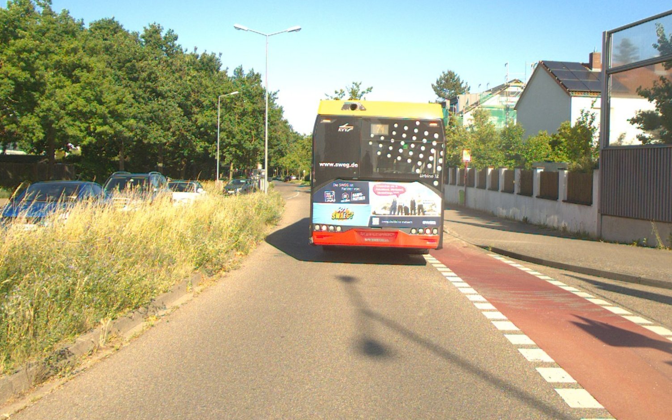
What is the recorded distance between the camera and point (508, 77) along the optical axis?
67.6 m

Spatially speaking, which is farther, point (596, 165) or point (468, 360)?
point (596, 165)

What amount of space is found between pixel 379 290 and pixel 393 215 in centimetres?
261

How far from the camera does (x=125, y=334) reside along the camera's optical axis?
24.2 ft

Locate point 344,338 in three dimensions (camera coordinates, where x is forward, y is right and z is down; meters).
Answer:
(7.46, 0.09, 1.25)

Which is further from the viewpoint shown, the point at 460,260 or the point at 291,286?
the point at 460,260

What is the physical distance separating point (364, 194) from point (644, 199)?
8.55m

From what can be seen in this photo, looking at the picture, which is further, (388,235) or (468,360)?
(388,235)

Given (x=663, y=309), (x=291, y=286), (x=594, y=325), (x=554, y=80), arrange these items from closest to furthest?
1. (x=594, y=325)
2. (x=663, y=309)
3. (x=291, y=286)
4. (x=554, y=80)

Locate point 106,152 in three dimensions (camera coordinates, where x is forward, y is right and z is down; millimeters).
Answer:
(67297, -20832, -4997)

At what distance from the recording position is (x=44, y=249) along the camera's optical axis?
8.11 m

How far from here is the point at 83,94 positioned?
5046 cm

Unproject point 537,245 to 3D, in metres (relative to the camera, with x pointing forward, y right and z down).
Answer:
(18.36, 5.16, 0.86)

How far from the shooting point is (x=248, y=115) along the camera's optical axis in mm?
69624

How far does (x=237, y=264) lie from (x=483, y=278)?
4.43 metres

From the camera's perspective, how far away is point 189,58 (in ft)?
255

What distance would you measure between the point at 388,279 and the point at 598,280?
12.7 ft

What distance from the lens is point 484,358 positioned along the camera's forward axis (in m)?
6.62

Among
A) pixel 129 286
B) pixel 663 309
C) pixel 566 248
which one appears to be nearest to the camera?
pixel 129 286

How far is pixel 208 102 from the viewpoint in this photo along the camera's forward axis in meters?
70.0

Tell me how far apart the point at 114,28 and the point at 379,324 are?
6614cm

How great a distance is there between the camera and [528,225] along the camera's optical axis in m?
25.5

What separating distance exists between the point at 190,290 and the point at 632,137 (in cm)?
1327
